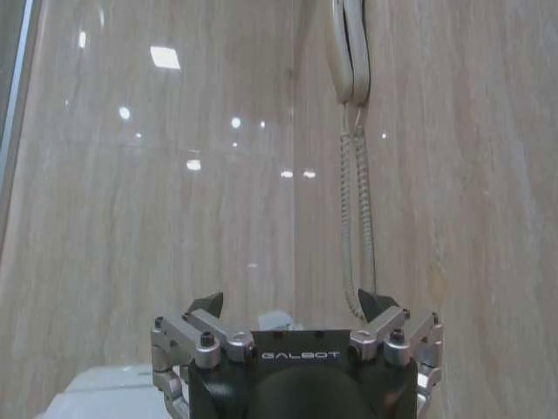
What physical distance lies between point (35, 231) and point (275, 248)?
80.0 cm

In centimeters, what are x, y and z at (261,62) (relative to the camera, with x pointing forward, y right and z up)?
(123.5, -10.2, 50.4)

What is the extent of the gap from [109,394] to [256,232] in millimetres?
568

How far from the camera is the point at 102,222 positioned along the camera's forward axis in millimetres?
954

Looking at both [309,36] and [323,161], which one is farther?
[309,36]

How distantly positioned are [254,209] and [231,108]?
0.351 metres

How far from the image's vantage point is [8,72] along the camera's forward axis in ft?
3.345

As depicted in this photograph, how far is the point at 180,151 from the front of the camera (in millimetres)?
1060

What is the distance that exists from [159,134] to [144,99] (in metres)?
0.140

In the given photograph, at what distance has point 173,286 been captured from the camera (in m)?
0.967

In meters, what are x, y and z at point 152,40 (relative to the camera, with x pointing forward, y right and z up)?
(1.160, -0.550, 0.546)

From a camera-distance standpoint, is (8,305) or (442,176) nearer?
(442,176)

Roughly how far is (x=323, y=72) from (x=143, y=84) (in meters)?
0.747

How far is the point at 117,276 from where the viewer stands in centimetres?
93.7

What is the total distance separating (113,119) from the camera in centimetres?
106.7

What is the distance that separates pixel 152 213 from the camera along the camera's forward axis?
38.89 inches

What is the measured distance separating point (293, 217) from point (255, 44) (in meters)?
0.617

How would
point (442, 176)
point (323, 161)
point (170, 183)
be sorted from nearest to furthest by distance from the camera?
point (442, 176), point (323, 161), point (170, 183)

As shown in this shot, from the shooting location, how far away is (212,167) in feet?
3.449

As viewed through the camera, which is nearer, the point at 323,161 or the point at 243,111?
the point at 323,161

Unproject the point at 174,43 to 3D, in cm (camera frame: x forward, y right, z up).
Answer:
(117.6, -46.1, 54.3)

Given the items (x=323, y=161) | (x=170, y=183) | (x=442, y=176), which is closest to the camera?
(x=442, y=176)

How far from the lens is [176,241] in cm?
99.0
